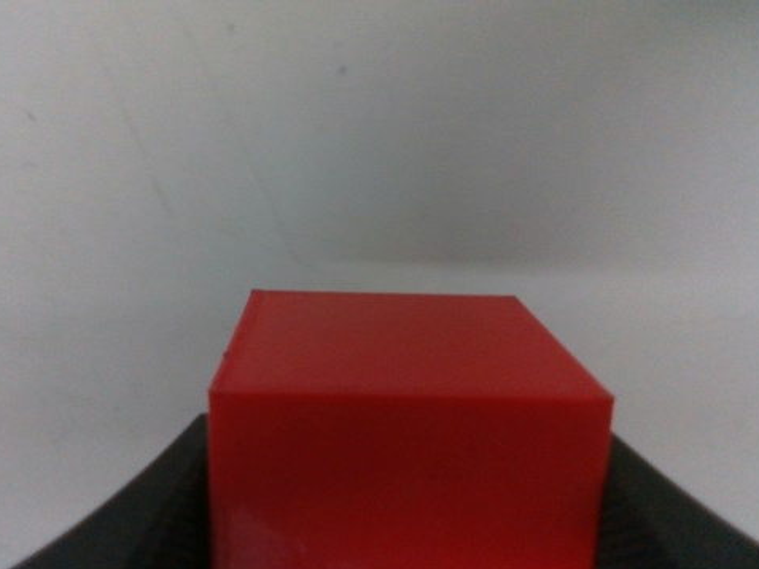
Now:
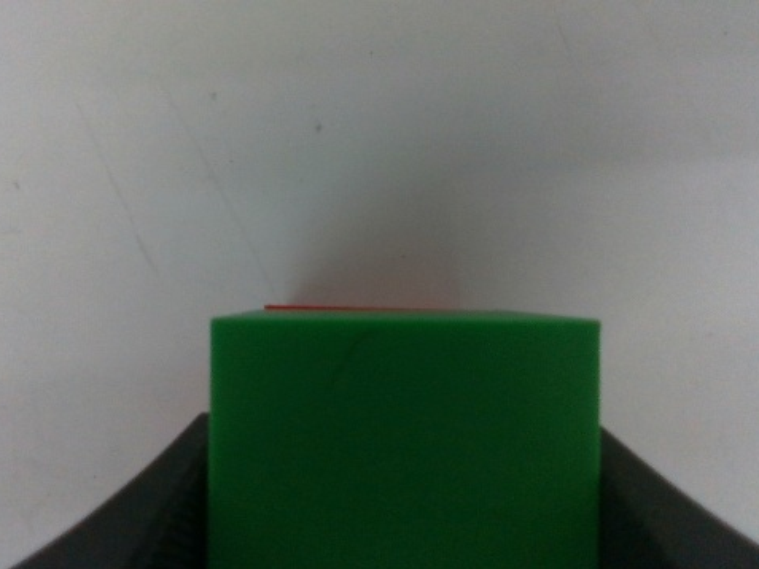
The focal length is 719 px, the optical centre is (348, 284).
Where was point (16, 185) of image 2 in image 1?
[31, 118]
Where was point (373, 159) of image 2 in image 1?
[400, 106]
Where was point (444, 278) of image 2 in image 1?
[467, 239]
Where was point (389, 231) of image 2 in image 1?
[412, 186]
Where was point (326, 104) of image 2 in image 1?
[353, 41]
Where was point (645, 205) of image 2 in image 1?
[698, 171]
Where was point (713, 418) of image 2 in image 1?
[736, 399]
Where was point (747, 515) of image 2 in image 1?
[754, 494]
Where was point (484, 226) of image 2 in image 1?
[515, 185]
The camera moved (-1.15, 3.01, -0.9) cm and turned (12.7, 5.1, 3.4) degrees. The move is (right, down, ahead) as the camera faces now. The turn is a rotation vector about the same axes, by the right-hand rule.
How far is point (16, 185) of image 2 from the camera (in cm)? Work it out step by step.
In image 1: (31, 118)
Lens distortion: small
Without the rotation = (31, 118) rotated by (-12.7, -5.1, -3.4) degrees = (-45, 298)
Shift in y = 298 − 185 = 113 px
Pixels from centre = 298 − 284 = 14 px
Depth = (focal length × move down − pixels from centre × move ahead) / shift = (719 × 3.01 − 14 × (-0.9)) / 113 = (2164.19 − (-12.6)) / 113 = 2176.79 / 113 = 19.3 cm
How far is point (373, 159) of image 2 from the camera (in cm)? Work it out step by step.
In image 1: (400, 106)
Lens distortion: small
Without the rotation = (400, 106) rotated by (-12.7, -5.1, -3.4) degrees = (329, 268)
Shift in y = 268 − 159 = 109 px
Pixels from centre = 268 − 284 = -16 px
Depth = (focal length × move down − pixels from centre × move ahead) / shift = (719 × 3.01 − (-16) × (-0.9)) / 109 = (2164.19 − 14.4) / 109 = 2149.79 / 109 = 19.7 cm
